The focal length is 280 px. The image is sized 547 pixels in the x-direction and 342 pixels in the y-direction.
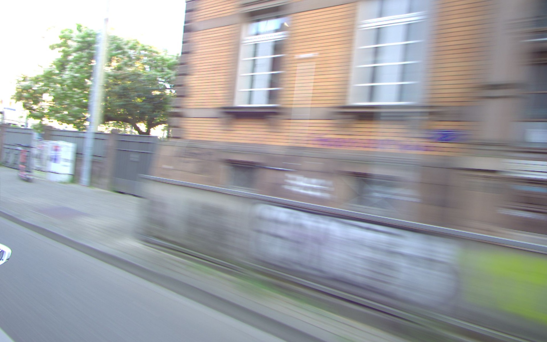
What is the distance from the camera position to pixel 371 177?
533cm

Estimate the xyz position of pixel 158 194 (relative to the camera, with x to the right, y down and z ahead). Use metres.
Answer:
(-1.79, 0.23, 4.33)

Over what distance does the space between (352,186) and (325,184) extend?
542 millimetres

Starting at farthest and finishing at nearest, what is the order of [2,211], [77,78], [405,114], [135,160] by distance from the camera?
[77,78] → [135,160] → [2,211] → [405,114]

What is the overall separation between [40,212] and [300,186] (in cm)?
564

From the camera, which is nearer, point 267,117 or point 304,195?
point 304,195

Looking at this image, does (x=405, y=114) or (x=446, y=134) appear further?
(x=446, y=134)

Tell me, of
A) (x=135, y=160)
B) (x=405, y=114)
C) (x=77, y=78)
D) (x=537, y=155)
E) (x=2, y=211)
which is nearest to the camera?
(x=405, y=114)

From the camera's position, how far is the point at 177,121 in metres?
7.98

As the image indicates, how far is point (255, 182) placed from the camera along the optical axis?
22.0ft

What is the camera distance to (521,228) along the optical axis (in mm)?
4835

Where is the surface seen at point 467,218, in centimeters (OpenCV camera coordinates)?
(299, 59, 436)

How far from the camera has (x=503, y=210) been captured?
13.6ft

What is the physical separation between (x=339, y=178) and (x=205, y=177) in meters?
3.48

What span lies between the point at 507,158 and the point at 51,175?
509 inches

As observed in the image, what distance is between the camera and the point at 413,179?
16.2 ft

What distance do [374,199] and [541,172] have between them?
2.71 m

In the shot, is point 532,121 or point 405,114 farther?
point 532,121

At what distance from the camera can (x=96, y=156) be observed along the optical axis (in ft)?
31.7

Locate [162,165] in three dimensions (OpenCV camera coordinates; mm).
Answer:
(-3194, -357, 7992)

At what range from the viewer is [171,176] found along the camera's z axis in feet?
25.6

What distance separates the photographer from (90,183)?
9.69m

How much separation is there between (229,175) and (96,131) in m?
7.06
